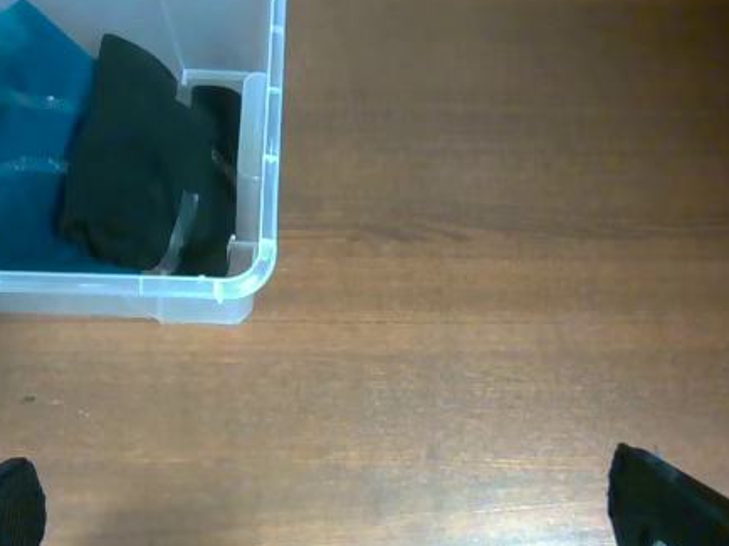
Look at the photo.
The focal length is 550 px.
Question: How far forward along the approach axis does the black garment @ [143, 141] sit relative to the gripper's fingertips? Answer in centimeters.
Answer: Estimated 30.9 cm.

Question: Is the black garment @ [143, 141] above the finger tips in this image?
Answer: Yes.

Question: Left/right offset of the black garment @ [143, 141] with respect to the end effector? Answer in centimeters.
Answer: It's 11.0 cm to the left.

